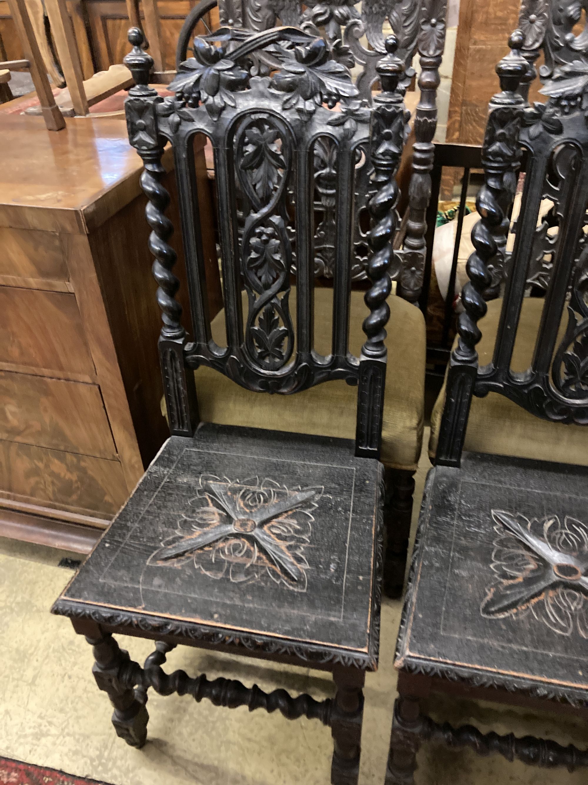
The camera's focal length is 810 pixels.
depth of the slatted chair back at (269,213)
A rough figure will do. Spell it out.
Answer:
one hundred thirty-three centimetres
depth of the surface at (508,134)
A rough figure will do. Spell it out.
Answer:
one hundred twenty centimetres
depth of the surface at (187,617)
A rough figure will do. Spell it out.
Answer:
one hundred twenty-three centimetres
